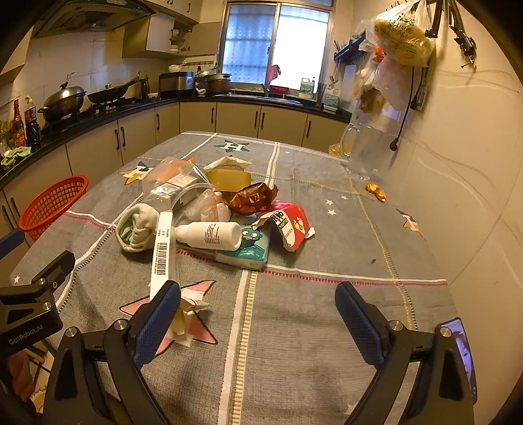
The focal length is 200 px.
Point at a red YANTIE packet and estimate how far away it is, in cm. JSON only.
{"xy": [290, 225], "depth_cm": 24.5}
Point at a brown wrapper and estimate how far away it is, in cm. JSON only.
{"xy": [249, 197], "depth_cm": 24.3}
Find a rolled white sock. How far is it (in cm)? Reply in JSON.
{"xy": [135, 227], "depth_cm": 19.1}
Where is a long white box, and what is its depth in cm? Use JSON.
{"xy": [162, 251], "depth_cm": 15.8}
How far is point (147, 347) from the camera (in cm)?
6.2
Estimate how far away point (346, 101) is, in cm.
134.9
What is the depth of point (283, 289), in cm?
20.6
